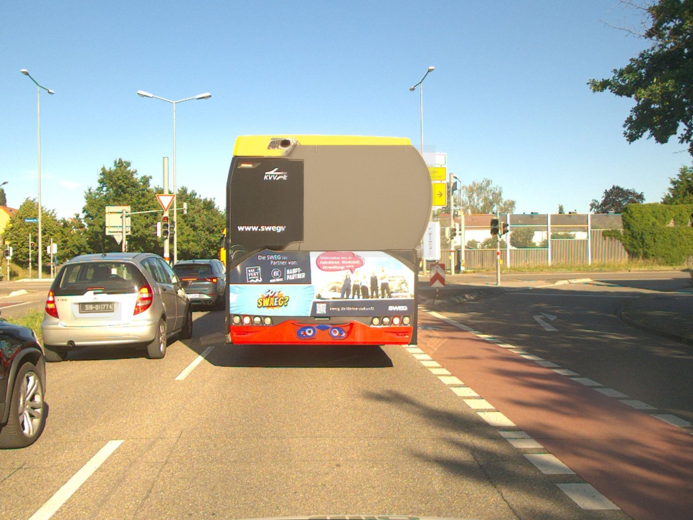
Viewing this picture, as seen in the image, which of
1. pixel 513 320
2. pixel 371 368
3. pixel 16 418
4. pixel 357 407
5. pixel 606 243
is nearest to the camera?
pixel 16 418

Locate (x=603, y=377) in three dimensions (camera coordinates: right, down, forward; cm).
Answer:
(340, 148, 935)

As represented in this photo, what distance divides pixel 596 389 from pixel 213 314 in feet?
39.2

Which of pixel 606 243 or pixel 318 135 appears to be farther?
pixel 606 243

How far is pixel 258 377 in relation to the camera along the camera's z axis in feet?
29.2

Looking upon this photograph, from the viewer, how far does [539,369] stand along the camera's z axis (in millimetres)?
9767

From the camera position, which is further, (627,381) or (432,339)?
(432,339)

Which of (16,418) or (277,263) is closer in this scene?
(16,418)

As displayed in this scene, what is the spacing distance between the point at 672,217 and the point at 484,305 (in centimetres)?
5286

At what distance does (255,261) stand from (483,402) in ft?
11.0

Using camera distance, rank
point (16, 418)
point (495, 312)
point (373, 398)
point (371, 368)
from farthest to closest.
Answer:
1. point (495, 312)
2. point (371, 368)
3. point (373, 398)
4. point (16, 418)

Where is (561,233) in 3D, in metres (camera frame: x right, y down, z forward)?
(20.26, -2.36, 66.38)

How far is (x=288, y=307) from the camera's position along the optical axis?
898cm

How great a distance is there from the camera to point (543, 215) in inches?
2601

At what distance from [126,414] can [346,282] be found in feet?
10.8

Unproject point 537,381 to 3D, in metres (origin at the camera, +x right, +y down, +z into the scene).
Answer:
(2.37, 1.44, 8.77)

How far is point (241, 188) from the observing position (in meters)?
9.01

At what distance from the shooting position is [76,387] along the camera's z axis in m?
8.42

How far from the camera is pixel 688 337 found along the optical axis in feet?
43.5

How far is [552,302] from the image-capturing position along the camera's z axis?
920 inches

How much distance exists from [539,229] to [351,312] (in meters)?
59.9

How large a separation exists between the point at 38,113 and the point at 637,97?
40247 mm

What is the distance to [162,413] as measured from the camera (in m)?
6.93
